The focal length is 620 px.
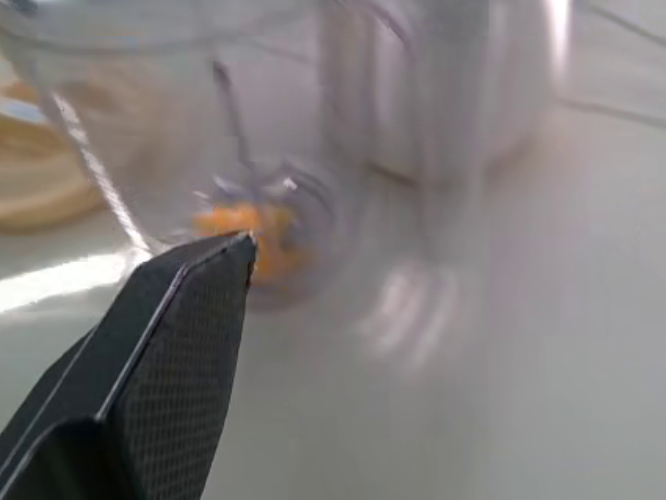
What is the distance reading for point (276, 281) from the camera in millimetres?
308

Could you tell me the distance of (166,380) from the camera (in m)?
0.069

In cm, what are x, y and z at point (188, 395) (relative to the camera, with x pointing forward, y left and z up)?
(7.4, 1.7, -1.7)

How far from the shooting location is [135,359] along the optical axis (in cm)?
6.4

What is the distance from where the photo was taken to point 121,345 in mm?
65

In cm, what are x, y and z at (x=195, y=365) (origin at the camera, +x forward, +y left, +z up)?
(7.6, 1.6, -1.4)

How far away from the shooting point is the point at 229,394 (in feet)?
0.292

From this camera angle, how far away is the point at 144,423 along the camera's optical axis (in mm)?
64

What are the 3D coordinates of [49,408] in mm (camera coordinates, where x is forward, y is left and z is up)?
(60, 26, -15)

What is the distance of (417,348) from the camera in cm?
28.1

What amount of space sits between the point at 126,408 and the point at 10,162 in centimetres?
34.4

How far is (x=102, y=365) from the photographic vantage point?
0.208 ft

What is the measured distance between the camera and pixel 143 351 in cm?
6.5
